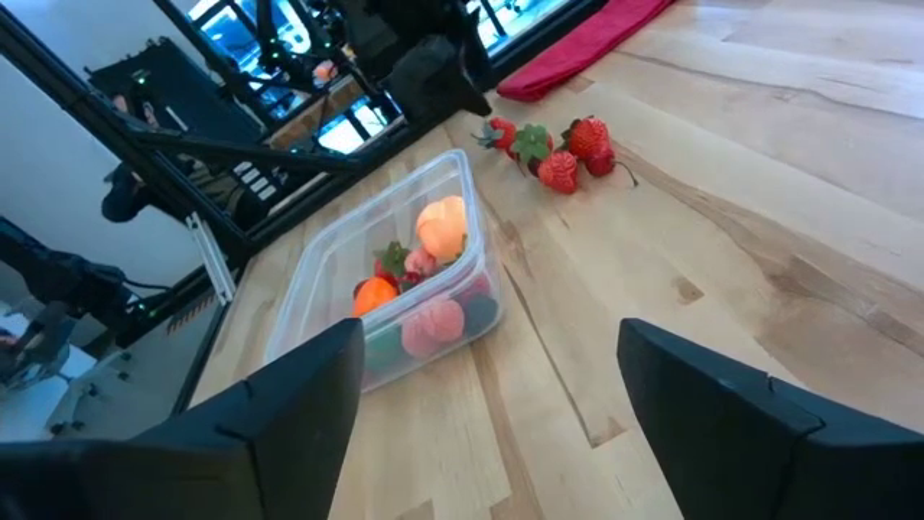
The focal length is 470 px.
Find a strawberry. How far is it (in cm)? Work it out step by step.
Position in the image: (559, 166)
Opposite edges: (558, 152), (558, 191)
Apparent span = 191 - 152 = 39 px
Real span ~ 3.0 cm
Distance = focal length * real span / apparent span = 470 * 3.0 / 39 = 36.2 cm
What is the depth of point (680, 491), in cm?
8.5
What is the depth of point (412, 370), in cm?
32.2
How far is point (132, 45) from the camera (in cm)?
326.0
